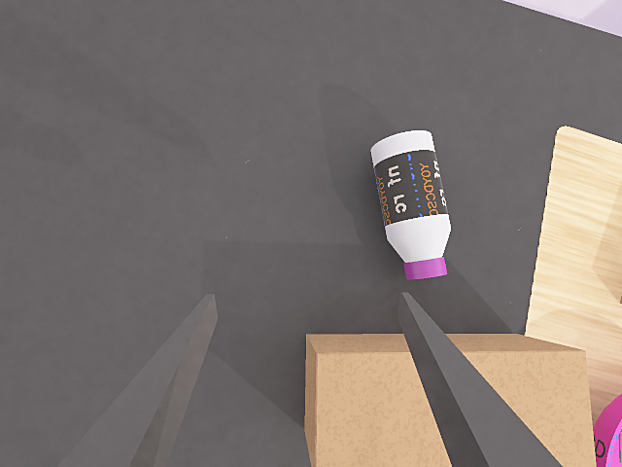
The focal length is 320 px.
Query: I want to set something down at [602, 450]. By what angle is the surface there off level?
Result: About 82°.
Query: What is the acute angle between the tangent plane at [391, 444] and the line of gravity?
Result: About 90°.
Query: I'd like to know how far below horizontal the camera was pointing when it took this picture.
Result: About 80°.
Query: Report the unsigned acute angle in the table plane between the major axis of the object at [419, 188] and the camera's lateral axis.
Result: About 81°.
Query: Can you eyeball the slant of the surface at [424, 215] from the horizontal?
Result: About 10°.
